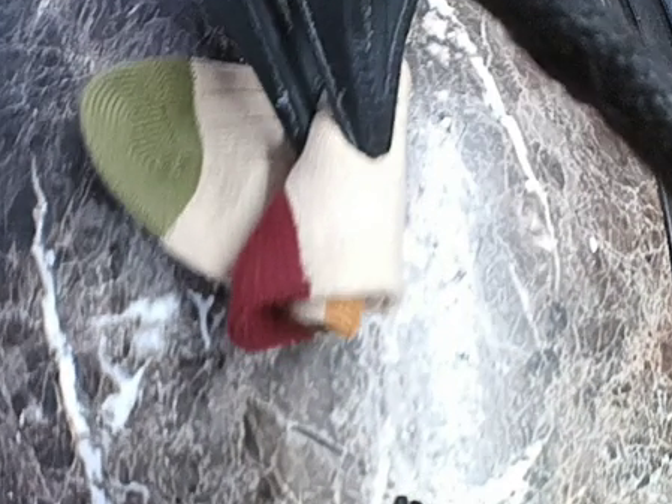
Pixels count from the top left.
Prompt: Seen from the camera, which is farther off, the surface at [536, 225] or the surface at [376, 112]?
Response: surface at [536, 225]

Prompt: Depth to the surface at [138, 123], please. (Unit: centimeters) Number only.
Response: 14.3

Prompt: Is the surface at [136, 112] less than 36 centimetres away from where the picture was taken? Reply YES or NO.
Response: YES

